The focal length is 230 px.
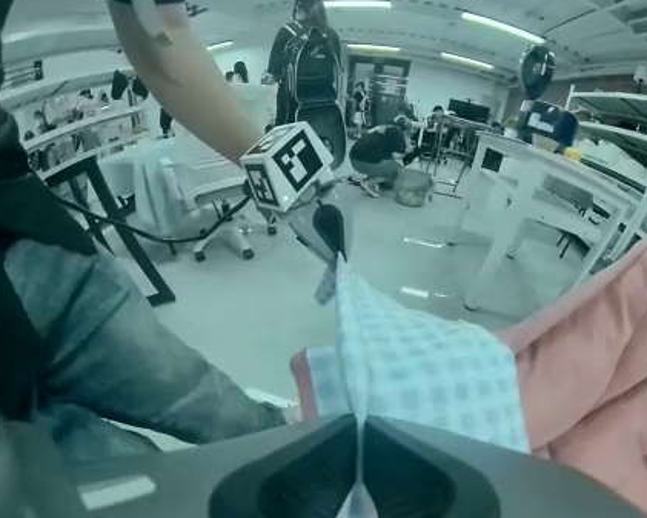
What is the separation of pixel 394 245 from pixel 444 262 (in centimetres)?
35.2

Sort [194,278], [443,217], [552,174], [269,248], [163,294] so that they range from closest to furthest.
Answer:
[552,174]
[163,294]
[194,278]
[269,248]
[443,217]

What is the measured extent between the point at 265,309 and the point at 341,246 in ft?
2.514

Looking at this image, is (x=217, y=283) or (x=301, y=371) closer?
(x=301, y=371)

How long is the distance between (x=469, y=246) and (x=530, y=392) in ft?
5.431

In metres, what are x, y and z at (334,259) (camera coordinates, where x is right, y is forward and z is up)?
(0.016, 0.345, 0.000)

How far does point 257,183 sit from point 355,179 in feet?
8.132

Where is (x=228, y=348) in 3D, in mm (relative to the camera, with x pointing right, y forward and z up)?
(-385, 855, -337)

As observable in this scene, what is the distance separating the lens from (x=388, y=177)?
87.54 inches

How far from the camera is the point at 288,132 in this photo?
0.246 meters

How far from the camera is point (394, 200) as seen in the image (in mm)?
2182

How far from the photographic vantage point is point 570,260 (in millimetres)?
1470

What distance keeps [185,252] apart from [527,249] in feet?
8.614

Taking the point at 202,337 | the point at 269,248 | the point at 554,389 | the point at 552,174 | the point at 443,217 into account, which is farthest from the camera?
the point at 443,217

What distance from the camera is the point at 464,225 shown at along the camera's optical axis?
182.1 centimetres

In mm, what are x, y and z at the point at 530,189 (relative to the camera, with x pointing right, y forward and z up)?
(738, 646, 291)

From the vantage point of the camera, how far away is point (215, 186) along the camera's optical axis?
3.639 feet

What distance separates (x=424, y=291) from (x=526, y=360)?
103.0cm

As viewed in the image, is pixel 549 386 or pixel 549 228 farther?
pixel 549 228

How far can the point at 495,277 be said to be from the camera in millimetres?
1222

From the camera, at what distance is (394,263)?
133.3 centimetres

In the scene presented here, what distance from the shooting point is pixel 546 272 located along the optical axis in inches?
50.66
